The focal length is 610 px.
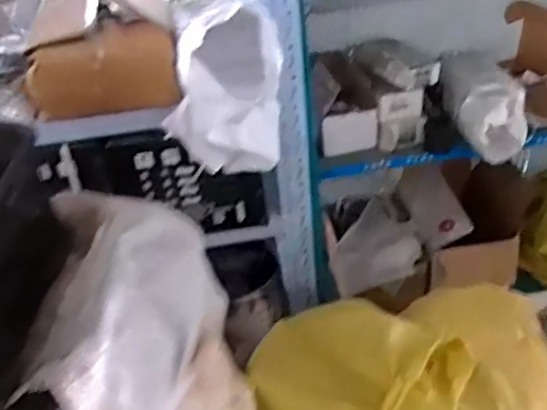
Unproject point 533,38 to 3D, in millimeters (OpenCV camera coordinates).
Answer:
(725, -462, 1670)

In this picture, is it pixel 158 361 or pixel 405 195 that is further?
pixel 405 195

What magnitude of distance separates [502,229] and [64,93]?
127.4cm

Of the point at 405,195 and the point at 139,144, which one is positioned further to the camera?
the point at 405,195

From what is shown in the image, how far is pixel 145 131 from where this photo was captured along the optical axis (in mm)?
1376

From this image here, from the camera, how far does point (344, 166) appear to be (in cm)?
162.1

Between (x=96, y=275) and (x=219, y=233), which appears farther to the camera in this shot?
(x=219, y=233)

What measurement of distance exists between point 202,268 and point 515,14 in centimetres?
124.9

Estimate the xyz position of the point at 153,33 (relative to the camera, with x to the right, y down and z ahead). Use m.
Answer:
(-0.262, -0.376, 1.353)

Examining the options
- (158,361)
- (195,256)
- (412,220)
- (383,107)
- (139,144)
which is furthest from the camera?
(412,220)

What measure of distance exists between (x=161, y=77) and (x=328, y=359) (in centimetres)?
70.7

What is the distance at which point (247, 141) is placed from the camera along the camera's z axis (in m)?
1.27

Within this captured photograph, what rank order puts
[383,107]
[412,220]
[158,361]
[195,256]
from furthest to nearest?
[412,220] > [383,107] > [195,256] > [158,361]

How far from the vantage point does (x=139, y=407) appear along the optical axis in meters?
0.68

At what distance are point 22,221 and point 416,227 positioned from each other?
1256 mm

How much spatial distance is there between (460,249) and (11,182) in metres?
1.27

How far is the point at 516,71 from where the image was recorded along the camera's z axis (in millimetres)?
1721

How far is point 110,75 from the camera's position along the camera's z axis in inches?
49.85

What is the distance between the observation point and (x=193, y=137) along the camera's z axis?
4.193ft

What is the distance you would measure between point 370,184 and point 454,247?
38.4 cm

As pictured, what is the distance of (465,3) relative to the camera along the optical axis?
1.65 meters

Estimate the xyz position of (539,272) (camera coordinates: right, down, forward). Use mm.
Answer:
(787, 200, 1758)

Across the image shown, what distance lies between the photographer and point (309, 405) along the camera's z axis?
4.195 ft
